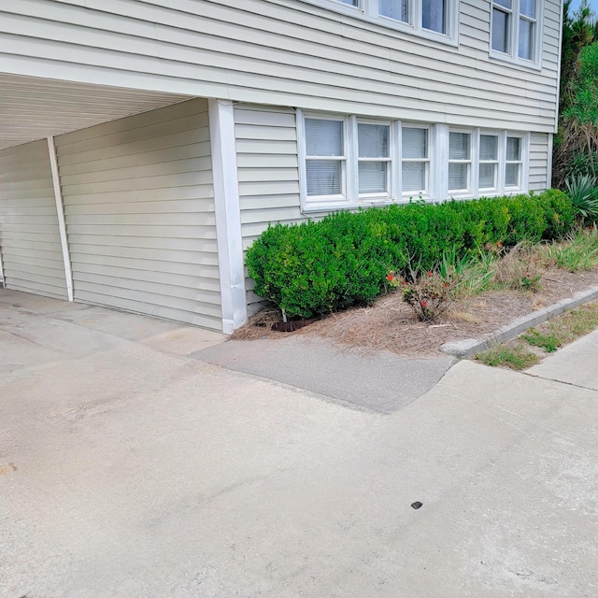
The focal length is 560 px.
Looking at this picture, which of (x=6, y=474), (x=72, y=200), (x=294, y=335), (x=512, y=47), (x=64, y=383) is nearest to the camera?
(x=6, y=474)

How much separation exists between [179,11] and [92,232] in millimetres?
3944

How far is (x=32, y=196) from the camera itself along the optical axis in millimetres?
9711

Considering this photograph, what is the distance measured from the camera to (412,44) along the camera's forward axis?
8352mm

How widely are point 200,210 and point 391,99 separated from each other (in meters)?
3.46

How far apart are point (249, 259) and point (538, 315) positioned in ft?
10.7

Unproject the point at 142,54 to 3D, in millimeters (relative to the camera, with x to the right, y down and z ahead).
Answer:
(-1474, -2301, 5285)

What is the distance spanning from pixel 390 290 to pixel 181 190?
2.87 meters

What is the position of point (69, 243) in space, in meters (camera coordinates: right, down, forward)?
(-3.67, -0.89, 8.99)

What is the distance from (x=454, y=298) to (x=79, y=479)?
4475 mm

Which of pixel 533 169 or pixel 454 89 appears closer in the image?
pixel 454 89

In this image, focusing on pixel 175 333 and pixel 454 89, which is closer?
pixel 175 333

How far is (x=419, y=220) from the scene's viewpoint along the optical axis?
7.54 m

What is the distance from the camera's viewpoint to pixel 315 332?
6.03 m

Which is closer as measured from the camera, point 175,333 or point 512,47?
point 175,333

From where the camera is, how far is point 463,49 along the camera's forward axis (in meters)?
9.35

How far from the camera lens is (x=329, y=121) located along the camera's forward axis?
743 centimetres

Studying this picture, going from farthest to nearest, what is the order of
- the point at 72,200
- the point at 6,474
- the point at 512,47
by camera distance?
the point at 512,47, the point at 72,200, the point at 6,474

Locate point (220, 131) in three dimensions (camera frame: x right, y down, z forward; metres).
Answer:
(-0.84, -1.80, 6.02)

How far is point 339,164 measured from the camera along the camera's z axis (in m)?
7.64

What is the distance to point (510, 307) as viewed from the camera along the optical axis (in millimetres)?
6359

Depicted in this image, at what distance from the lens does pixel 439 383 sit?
181 inches

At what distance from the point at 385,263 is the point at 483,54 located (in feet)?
17.3
